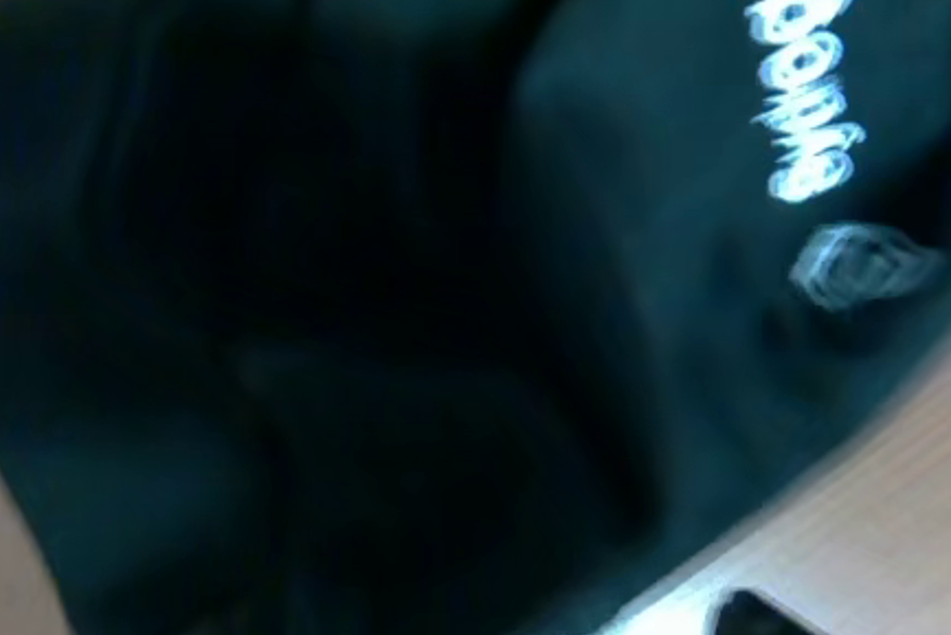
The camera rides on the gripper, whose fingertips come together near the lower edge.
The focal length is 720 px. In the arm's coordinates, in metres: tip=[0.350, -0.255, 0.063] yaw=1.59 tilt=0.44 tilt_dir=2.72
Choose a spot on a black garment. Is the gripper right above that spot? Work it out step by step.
Black garment: at (345, 242)
Spot straight below the gripper: (426, 515)
Offset right in the picture ≈ -0.017 m
Offset up in the picture ≈ 0.058 m
Picture right, in the arm's axes = (cos(yaw), sin(yaw)) = (cos(1.59), sin(1.59)) = (-0.019, 1.000)
Picture up, in the arm's axes = (-sin(yaw), cos(yaw)) = (-1.000, -0.019)
Move = offset right * picture right + offset up * picture up = -0.017 * (-0.019, 1.000) + 0.058 * (-1.000, -0.019) = (-0.058, -0.018) m
New position = tip + move = (0.350, -0.255) + (-0.058, -0.018) = (0.292, -0.273) m
Length of the move = sqrt((-0.058)^2 + (-0.018)^2) = 0.061 m
Lined up (within 0.02 m)? 0.061 >= 0.02, so no
